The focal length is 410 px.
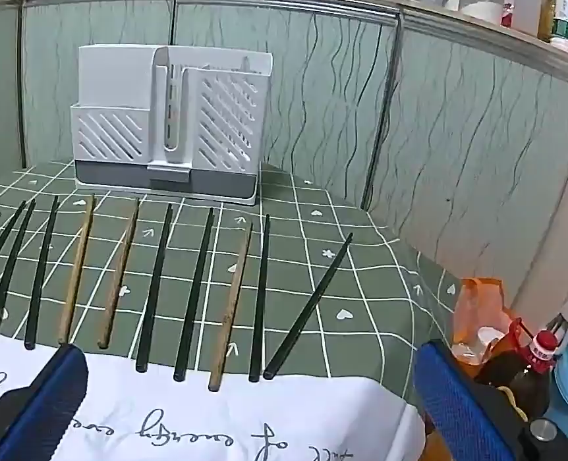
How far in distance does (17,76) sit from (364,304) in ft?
3.343

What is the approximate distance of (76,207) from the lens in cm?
43.1

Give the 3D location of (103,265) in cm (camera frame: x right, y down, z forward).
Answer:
(-16.6, 3.2, 34.7)

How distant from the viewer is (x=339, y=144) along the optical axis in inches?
31.39

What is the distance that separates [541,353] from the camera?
1.760ft

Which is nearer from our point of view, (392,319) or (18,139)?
(392,319)

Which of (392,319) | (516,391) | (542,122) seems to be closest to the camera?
(392,319)

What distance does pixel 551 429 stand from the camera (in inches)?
2.57

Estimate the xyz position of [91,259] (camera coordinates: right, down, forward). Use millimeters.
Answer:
(-181, 27, 352)

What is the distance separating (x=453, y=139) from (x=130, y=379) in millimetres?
711

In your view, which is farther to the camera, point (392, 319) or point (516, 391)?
point (516, 391)

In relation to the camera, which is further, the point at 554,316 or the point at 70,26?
the point at 70,26

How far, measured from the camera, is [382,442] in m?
0.287

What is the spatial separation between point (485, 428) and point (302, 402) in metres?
0.200

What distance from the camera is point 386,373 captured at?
0.301 meters

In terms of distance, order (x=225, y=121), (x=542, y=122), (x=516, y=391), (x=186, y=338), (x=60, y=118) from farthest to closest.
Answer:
(x=60, y=118) → (x=542, y=122) → (x=516, y=391) → (x=225, y=121) → (x=186, y=338)

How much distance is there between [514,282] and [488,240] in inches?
5.64

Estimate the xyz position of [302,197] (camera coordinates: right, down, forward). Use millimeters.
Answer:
(25, -46, 561)

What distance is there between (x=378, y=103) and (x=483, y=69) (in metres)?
0.225

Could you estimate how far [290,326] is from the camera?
325 millimetres

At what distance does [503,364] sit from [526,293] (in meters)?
0.336

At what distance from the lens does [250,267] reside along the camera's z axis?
38.7cm

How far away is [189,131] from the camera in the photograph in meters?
0.459
